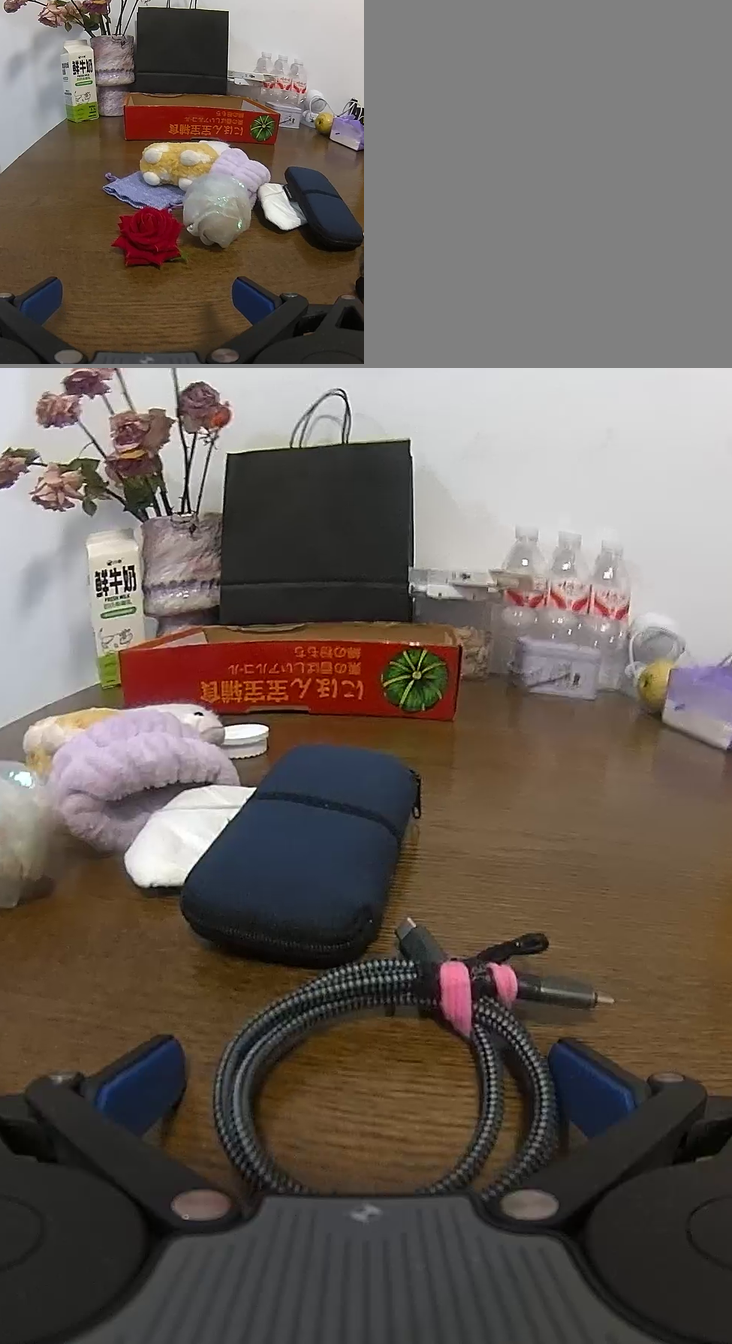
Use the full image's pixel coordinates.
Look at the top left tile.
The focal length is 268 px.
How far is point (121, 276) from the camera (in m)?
0.22
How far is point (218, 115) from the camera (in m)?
0.49
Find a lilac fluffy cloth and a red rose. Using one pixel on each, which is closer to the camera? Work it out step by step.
Lilac fluffy cloth: pixel (242, 170), depth ≈ 26.4 cm
Red rose: pixel (147, 236), depth ≈ 21.5 cm
Compare the depths: 21.5 < 26.4
Closer to the camera: red rose
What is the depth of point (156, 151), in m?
0.32
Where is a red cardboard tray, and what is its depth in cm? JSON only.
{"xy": [201, 123], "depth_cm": 50.4}
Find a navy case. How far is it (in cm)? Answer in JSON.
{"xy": [322, 207], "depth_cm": 24.8}
